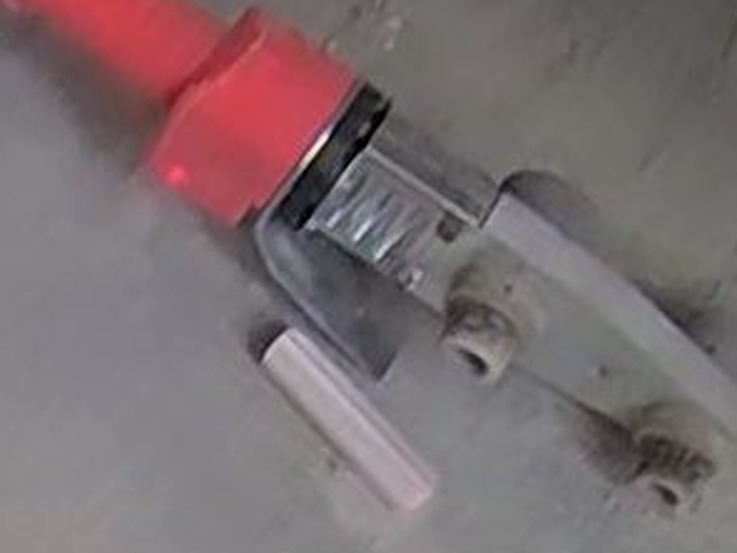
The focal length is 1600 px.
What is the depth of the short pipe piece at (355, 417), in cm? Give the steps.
Edges: (259, 323), (423, 504)
Actual size ≈ 8.8 cm
Size in the image = sqrt((423 - 259)^2 + (504 - 323)^2) = 244 px
Depth = focal length * actual size / size in the image = 1600 * 8.8 / 244 = 57.7 cm
